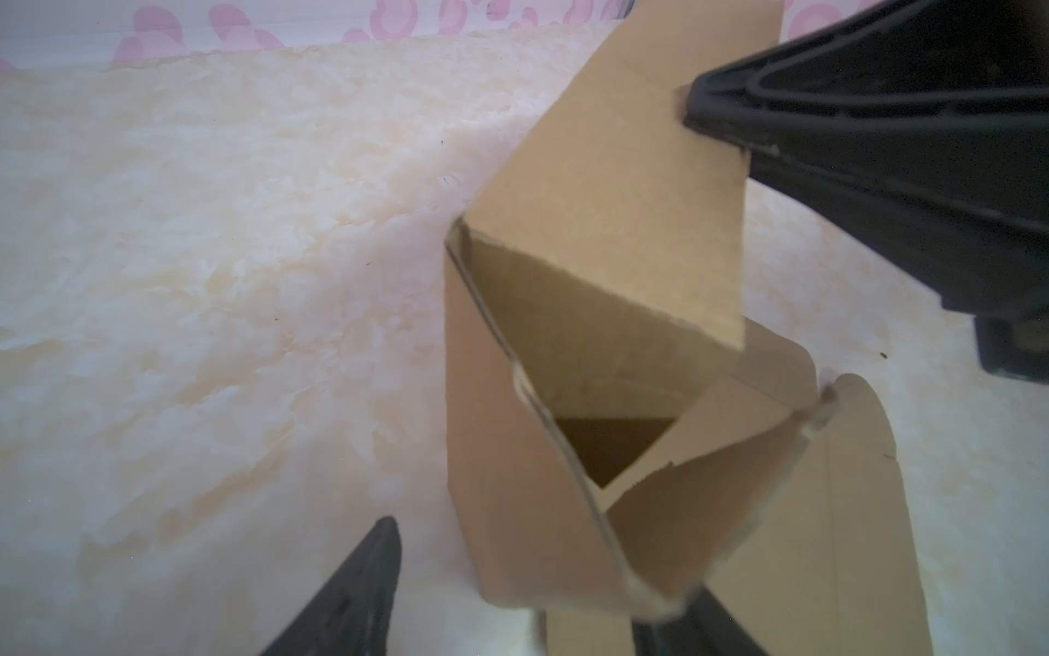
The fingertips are 9.0 cm off the work surface.
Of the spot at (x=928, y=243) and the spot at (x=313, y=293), the spot at (x=928, y=243) is higher.
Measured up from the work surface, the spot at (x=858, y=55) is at 17.2 cm.
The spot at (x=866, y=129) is 16.9 cm above the work surface.
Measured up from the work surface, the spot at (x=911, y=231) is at 15.8 cm.
